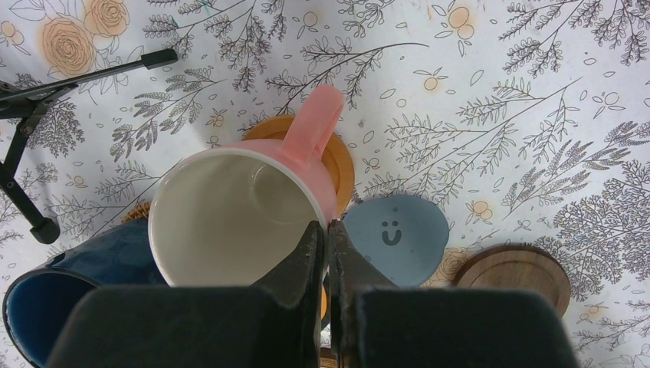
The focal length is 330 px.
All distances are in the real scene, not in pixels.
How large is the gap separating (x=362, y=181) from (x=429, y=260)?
0.271 ft

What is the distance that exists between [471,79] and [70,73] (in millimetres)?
284

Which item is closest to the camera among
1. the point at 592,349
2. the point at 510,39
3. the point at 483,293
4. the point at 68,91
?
the point at 483,293

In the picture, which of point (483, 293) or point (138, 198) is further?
point (138, 198)

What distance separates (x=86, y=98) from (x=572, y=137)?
34.8 centimetres

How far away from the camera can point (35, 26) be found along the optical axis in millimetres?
232

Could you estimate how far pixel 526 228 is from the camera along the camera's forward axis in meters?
0.245

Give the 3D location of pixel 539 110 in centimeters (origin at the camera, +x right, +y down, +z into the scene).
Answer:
(14.1, -5.1, 21.9)

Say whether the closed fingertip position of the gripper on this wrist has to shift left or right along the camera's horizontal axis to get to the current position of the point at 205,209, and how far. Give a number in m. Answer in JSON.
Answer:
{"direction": "left", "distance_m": 0.064}

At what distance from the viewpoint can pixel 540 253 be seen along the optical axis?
24.4cm

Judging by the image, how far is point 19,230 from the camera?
28.7cm

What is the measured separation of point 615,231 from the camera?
24.0cm

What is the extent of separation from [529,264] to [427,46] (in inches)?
6.92

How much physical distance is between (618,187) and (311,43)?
23.5 centimetres

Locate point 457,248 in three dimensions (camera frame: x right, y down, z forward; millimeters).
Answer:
(100, 47, 255)

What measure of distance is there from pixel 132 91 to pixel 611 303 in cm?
40.0

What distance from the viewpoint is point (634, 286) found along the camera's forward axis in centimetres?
25.2

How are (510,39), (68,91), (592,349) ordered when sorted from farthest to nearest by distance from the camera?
(592,349) → (68,91) → (510,39)

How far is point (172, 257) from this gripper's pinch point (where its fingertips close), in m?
0.073

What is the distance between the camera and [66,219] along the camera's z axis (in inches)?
11.01

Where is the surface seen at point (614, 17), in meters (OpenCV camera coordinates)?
(0.173, -0.103, 0.199)

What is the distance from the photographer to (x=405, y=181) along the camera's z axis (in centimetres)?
24.3

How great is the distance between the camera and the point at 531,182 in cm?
23.4

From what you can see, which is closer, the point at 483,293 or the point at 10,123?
the point at 483,293

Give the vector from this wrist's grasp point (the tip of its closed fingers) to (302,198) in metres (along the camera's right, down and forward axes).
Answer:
(-0.015, -0.012, 0.052)

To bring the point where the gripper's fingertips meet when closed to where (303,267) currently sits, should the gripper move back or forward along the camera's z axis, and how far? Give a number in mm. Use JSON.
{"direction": "back", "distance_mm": 58}
